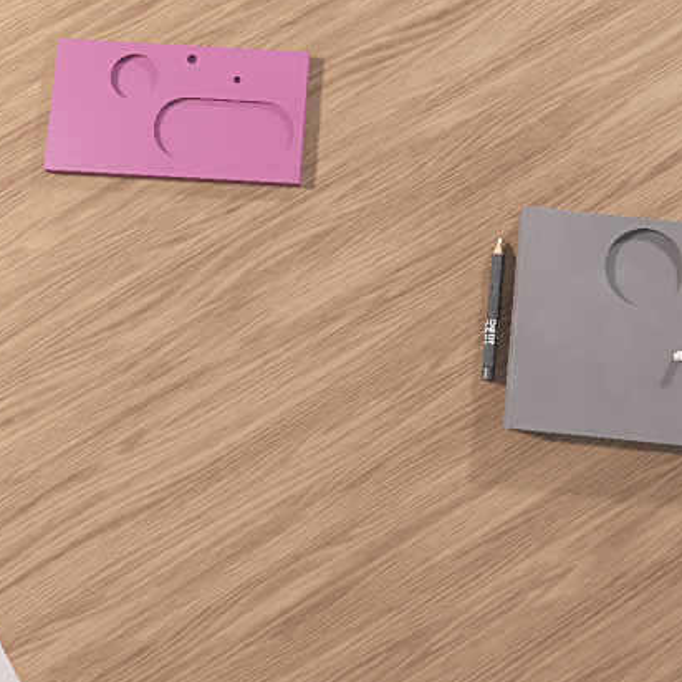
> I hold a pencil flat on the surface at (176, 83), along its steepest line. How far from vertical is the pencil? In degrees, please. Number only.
90
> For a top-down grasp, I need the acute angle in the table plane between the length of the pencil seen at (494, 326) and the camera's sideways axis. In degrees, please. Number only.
84
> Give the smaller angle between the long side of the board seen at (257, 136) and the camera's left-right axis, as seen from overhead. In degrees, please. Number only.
4
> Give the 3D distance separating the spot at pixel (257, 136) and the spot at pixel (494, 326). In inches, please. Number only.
8
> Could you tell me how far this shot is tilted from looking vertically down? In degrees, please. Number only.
7
